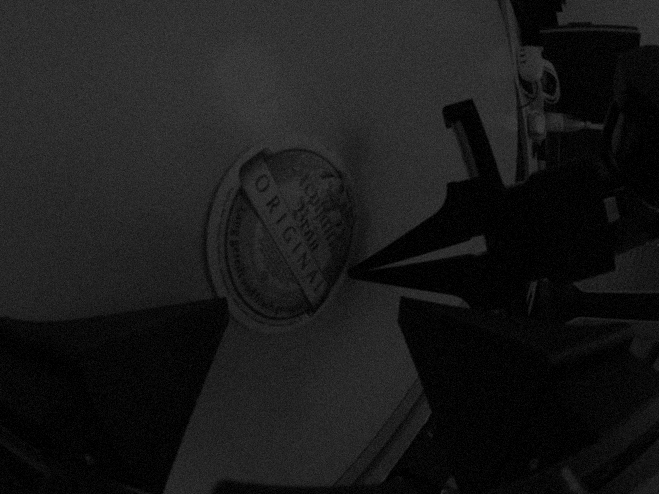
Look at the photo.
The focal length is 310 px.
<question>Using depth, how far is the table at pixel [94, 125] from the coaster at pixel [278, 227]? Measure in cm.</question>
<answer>The distance is about 9.0 centimeters.</answer>
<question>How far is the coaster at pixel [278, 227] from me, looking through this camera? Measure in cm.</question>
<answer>14.1 centimeters, roughly.</answer>
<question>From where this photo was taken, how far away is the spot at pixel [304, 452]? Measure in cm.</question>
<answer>Roughly 19.9 centimeters from the viewpoint.</answer>
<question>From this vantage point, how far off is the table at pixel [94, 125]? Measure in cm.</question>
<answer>Roughly 7.6 centimeters.</answer>
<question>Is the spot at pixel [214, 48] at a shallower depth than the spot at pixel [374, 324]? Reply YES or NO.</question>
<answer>YES</answer>
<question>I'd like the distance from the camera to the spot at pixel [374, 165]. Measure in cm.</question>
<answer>Around 19.8 centimeters.</answer>
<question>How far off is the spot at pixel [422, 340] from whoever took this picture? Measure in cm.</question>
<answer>Maybe 9.5 centimeters.</answer>
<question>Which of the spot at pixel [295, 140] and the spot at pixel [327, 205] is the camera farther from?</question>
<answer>The spot at pixel [327, 205] is further.</answer>
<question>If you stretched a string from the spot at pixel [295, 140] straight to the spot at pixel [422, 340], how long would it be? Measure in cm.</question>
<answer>Just about 10.3 centimeters.</answer>
